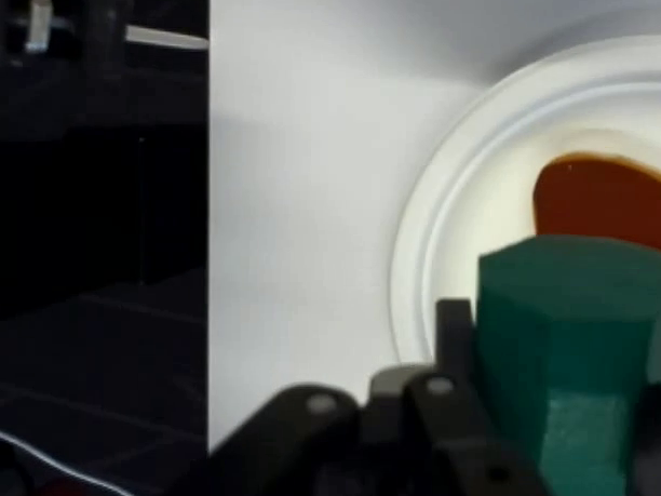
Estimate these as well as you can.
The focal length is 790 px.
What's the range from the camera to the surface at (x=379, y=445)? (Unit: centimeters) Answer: Approximately 11.9 cm.
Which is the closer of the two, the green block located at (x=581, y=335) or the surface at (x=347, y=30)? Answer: The green block located at (x=581, y=335).
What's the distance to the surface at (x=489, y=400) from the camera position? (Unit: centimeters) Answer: Approximately 13.6 cm.
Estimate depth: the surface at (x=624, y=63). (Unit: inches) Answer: Approximately 8.5 in.
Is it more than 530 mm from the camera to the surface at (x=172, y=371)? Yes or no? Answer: Yes.
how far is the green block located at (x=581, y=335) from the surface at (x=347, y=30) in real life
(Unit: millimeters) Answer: Approximately 160 mm.
